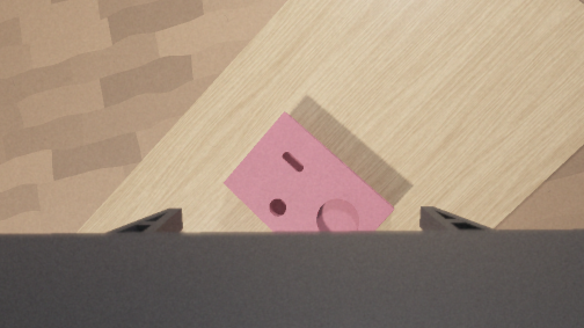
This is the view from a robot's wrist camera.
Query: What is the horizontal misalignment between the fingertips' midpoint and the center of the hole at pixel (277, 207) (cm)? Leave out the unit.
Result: 6.4
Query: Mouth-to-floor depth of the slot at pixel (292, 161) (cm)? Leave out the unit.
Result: 0.6
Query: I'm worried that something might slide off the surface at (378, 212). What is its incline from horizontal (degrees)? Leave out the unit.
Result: 0
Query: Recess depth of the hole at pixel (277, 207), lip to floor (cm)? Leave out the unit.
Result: 1.2
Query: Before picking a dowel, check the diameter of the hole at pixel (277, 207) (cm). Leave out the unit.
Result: 1.7
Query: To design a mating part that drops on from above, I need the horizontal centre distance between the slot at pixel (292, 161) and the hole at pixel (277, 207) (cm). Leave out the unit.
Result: 4.7
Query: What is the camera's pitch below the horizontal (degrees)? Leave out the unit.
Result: 77
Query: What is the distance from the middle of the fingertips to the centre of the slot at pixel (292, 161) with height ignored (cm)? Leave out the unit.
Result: 5.1
